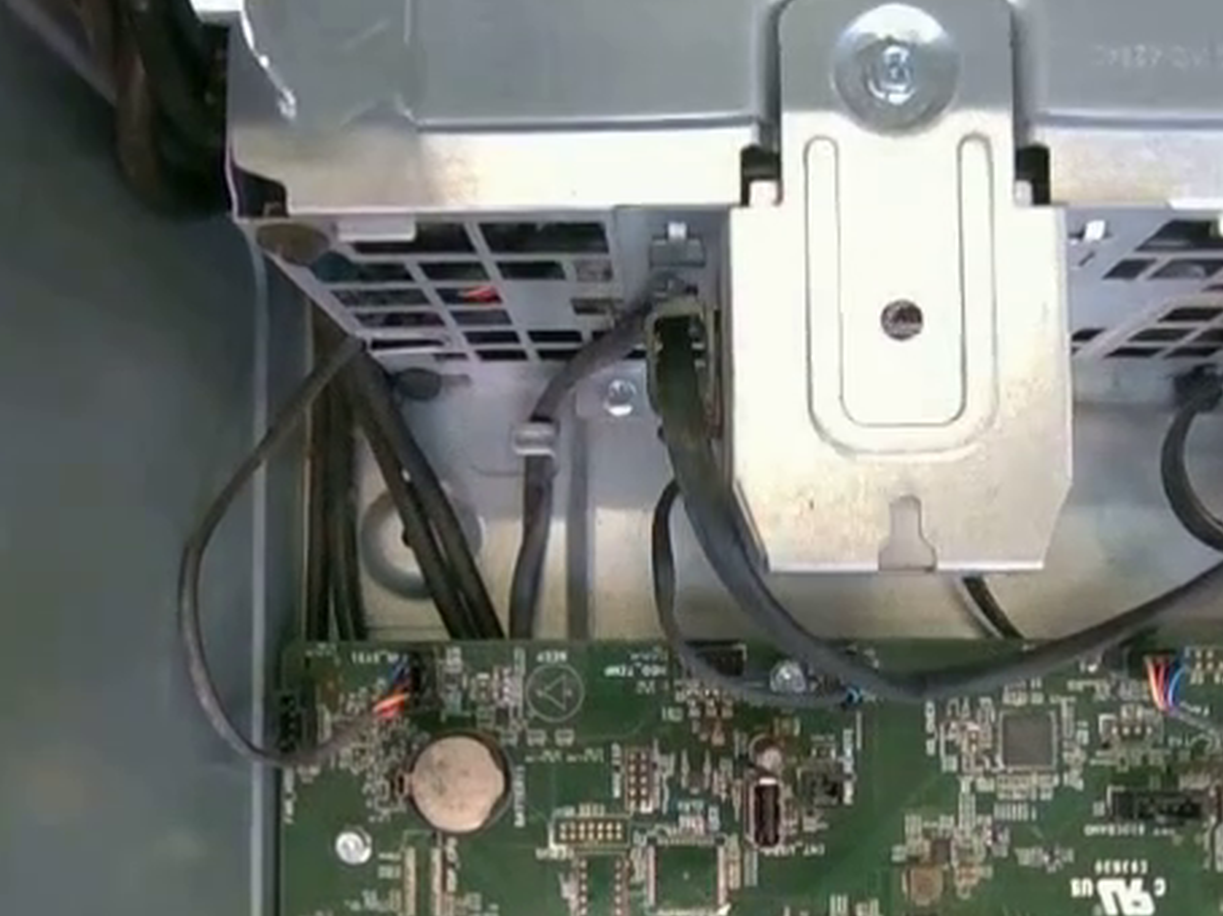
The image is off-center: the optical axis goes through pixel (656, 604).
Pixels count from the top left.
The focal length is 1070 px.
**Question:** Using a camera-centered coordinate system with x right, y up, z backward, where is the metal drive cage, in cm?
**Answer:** (3.4, 4.7, -15.2)

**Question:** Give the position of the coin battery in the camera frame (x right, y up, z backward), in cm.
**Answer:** (-4.1, -3.7, -22.5)

